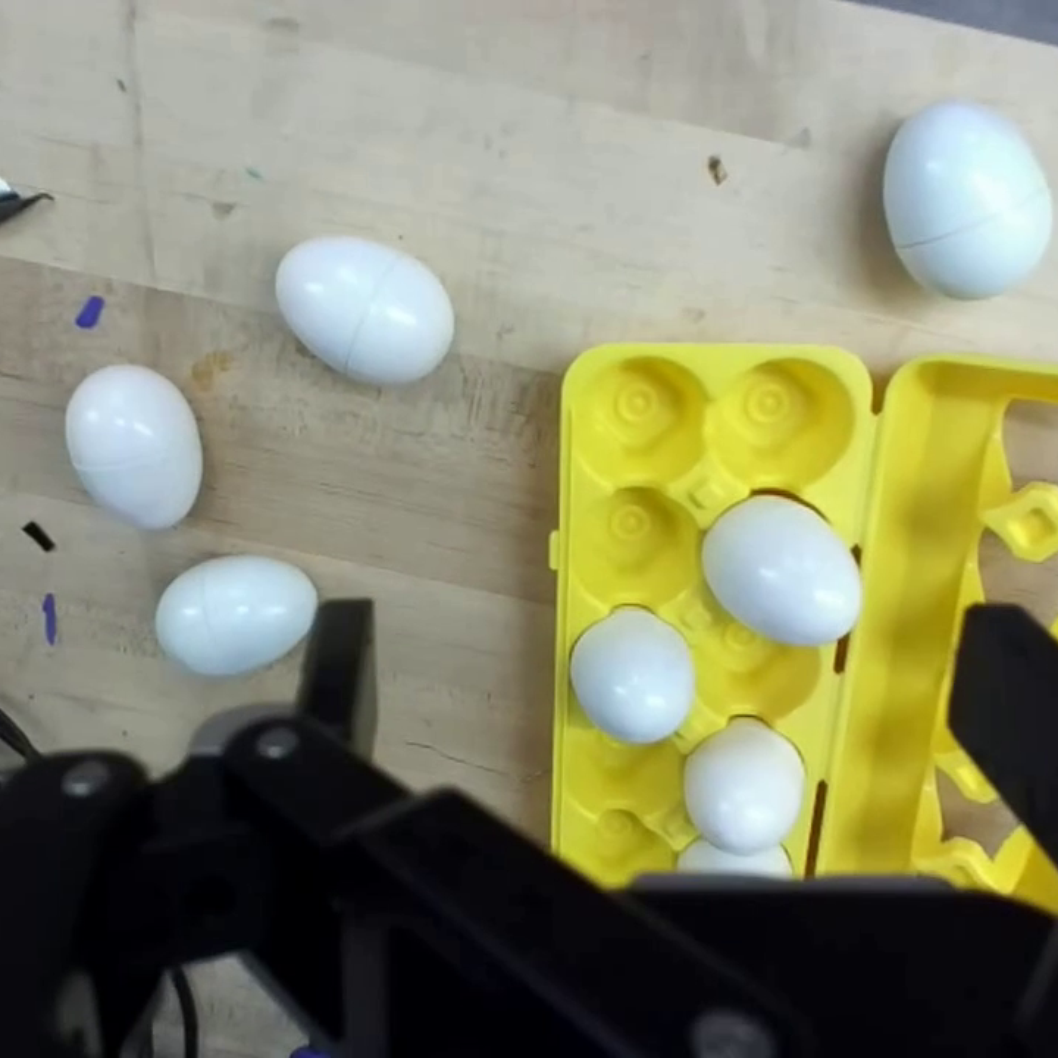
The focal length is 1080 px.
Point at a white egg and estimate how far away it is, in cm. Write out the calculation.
Position in the image: (234, 614)
Endpoints: (236, 556), (236, 673)
Size in pixels = 673 - 556 = 117 px
Actual size ≈ 4.4 cm
Depth = focal length × actual size / size in pixels = 1080 × 4.4 / 117 = 40.6 cm
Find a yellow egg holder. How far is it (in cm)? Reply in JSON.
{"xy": [704, 423], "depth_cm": 37.4}
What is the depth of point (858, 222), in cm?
36.3
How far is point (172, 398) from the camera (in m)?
0.384
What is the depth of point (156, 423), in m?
0.378
